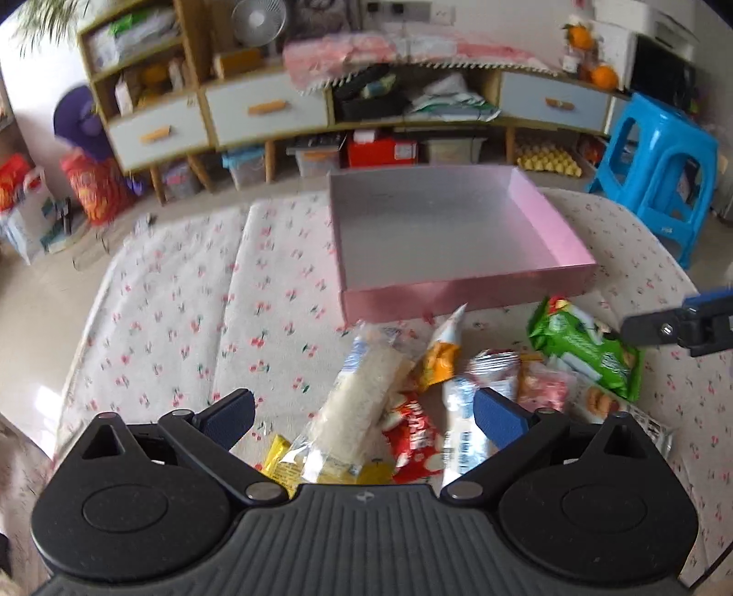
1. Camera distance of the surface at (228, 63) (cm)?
76 centimetres, roughly.
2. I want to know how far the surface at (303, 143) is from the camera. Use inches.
I'd say 40 inches.
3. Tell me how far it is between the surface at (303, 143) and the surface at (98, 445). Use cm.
Around 111 centimetres, point to point.
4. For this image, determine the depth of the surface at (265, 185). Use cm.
Its depth is about 114 centimetres.
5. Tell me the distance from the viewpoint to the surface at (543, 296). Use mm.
It's roughly 334 millimetres from the lens.
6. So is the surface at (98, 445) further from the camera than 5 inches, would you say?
No
